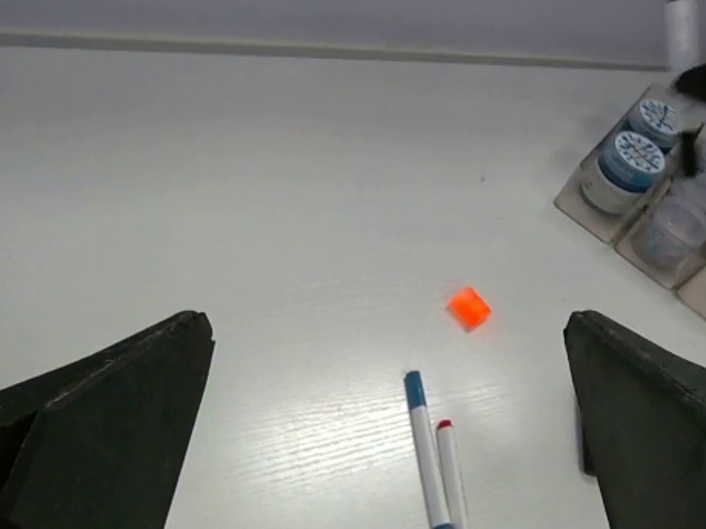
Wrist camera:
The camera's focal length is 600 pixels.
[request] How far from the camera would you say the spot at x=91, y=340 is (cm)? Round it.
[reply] Approximately 44 cm.
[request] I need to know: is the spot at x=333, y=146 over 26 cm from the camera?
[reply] yes
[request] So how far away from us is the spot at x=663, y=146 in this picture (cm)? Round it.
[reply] Close to 64 cm.
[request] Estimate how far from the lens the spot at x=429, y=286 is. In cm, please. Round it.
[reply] 53 cm from the camera.
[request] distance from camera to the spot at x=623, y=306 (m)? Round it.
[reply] 0.57 m.
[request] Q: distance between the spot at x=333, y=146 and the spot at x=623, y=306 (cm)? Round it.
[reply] Straight line: 33 cm.
